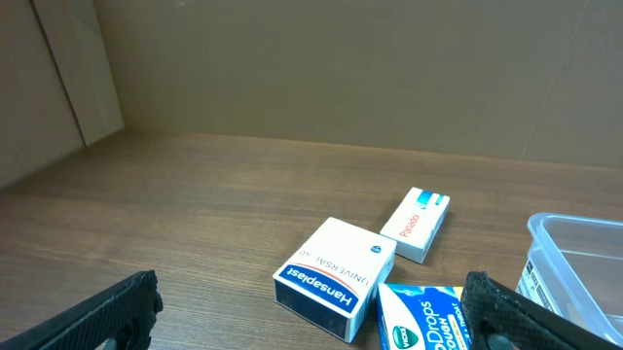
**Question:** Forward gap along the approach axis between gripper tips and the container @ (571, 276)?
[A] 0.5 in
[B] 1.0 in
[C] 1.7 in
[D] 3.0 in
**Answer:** [D]

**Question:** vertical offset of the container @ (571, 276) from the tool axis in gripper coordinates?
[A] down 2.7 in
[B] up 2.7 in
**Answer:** [A]

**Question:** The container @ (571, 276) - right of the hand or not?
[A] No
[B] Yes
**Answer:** [B]

